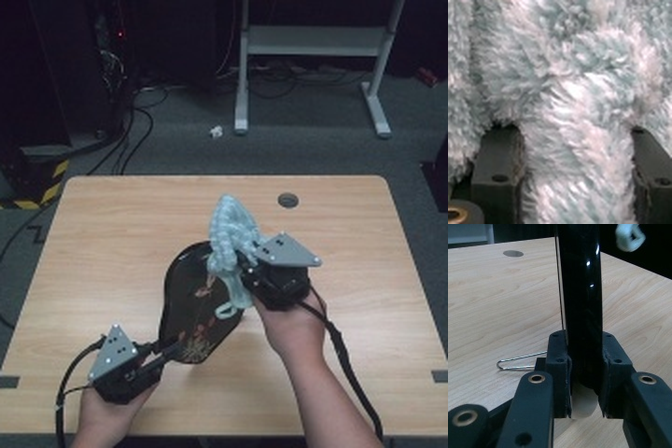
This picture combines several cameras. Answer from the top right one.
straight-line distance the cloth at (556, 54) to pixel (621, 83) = 0.6 inches
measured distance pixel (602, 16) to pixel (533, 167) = 1.4 inches
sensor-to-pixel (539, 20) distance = 3.5 inches
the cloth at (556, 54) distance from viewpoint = 3.6 inches
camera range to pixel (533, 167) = 3.5 inches
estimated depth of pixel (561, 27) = 3.5 inches
